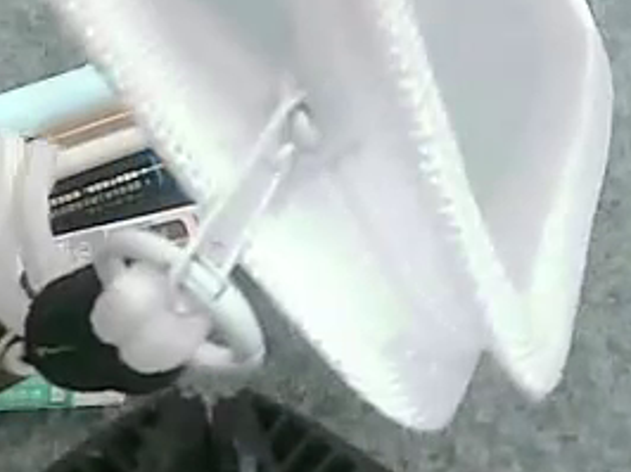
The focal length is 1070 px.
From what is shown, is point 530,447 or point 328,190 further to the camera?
point 530,447

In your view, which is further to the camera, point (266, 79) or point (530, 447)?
point (530, 447)

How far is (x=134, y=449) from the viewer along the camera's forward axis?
11.5cm

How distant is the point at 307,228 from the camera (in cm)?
12.1

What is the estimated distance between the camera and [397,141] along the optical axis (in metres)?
0.116

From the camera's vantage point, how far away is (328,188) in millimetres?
121

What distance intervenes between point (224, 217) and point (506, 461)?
0.200 m

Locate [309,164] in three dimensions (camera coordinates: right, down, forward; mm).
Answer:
(-1, -8, 120)

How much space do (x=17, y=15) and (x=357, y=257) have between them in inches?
6.17

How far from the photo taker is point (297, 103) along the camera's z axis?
0.118 m

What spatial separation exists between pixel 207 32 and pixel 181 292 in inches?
1.11

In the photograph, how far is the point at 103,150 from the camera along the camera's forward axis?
0.810 feet

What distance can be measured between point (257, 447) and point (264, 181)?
1.16 inches

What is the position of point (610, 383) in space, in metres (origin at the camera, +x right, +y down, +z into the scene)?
(0.085, 0.042, 0.308)

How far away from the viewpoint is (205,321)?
0.119m

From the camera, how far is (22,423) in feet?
0.809

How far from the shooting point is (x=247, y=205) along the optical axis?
0.116 metres

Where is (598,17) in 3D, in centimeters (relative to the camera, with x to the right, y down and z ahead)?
(8.1, -6.3, 31.3)

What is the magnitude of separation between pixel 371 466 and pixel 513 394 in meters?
0.191

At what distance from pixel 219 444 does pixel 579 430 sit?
20.1cm
